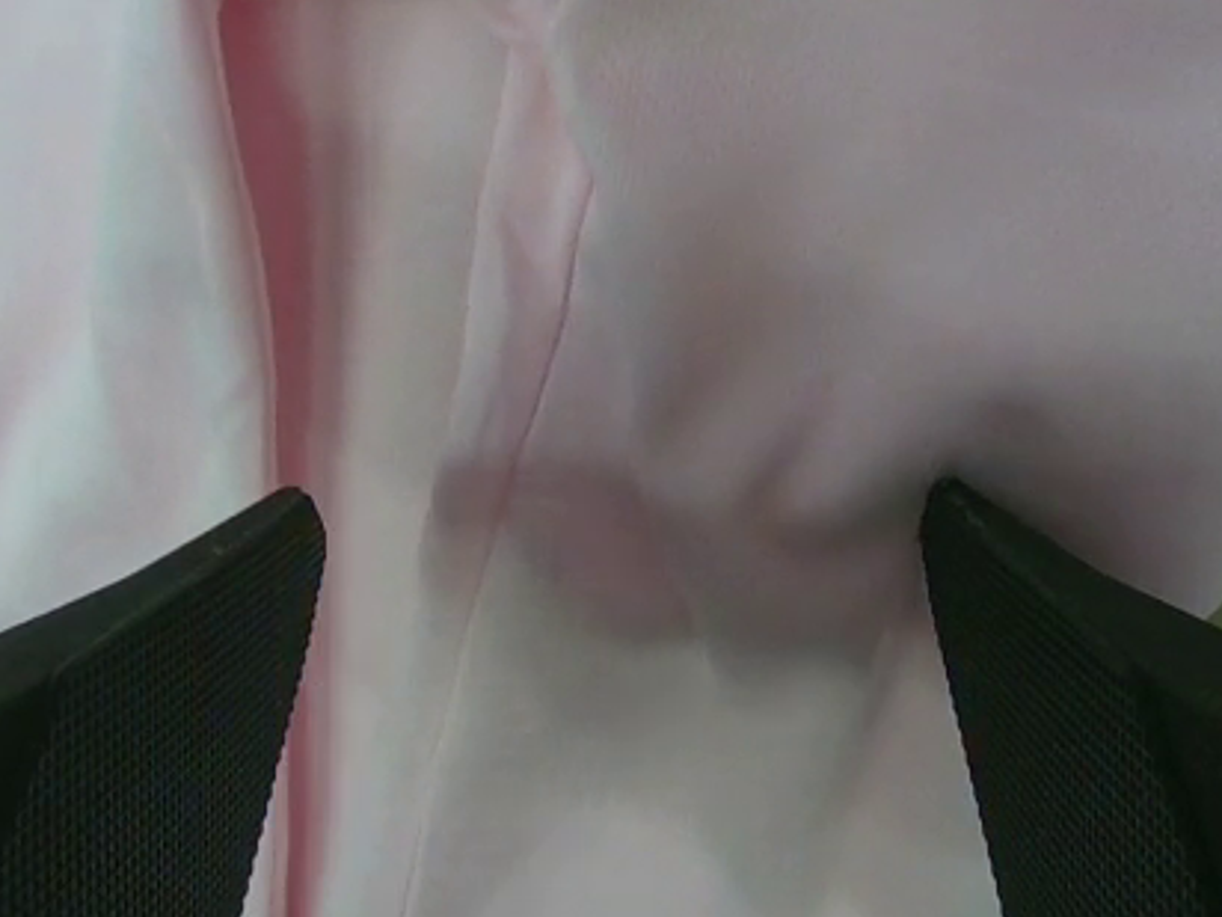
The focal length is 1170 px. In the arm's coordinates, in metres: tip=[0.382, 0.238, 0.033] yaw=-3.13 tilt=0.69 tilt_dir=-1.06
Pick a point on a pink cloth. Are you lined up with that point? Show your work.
Pink cloth: at (526, 99)
Going straight down, the gripper lands at: (640, 490)
Offset right in the picture ≈ -0.015 m
Offset up in the picture ≈ 0.051 m
Picture right, in the arm's axes = (cos(yaw), sin(yaw)) = (cos(-3.13), sin(-3.13)) = (-1.000, -0.012)
Picture up, in the arm's axes = (-sin(yaw), cos(yaw)) = (0.012, -1.000)
Move = offset right × picture right + offset up × picture up = -0.015 × (-1.000, -0.012) + 0.051 × (0.012, -1.000) = (0.016, -0.051) m
Goal = tip + move = (0.382, 0.238) + (0.016, -0.051) = (0.398, 0.187) m
Distance to move = √(0.016² + (-0.051)²) = 0.053 m
Lined up (within 0.02 m)? 0.053 ≥ 0.02, so no
